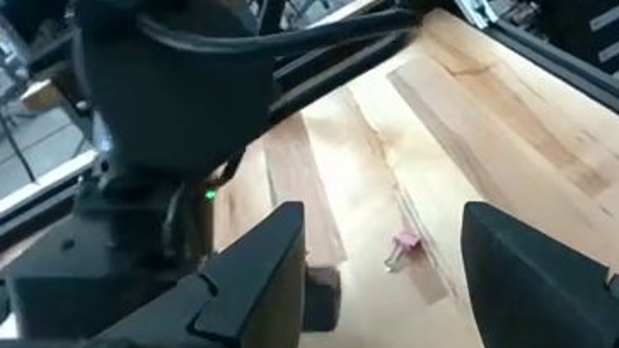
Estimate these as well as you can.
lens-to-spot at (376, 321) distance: 12 inches
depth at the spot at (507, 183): 13 inches
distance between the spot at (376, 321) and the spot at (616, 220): 5 inches
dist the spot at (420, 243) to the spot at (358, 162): 5 inches
